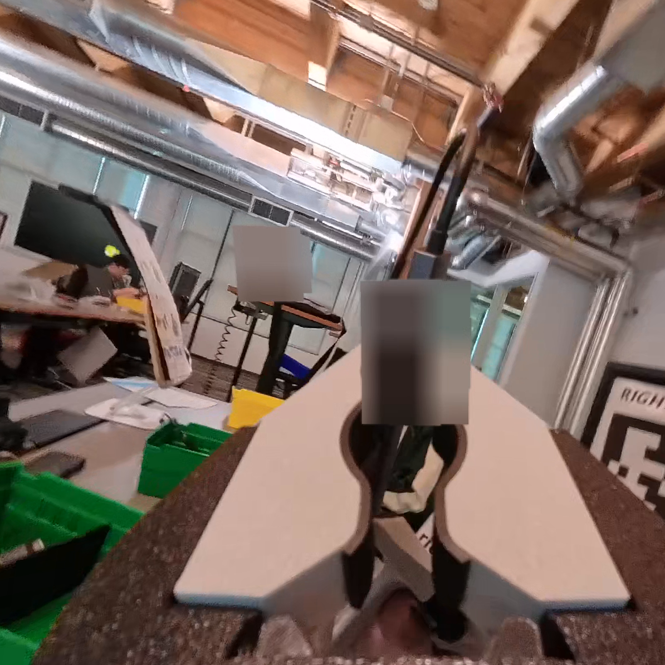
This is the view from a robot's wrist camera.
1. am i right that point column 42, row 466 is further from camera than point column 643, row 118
No.
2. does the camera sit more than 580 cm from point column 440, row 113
No.
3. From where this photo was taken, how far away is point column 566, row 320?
403 cm.
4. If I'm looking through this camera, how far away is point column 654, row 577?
6 cm.
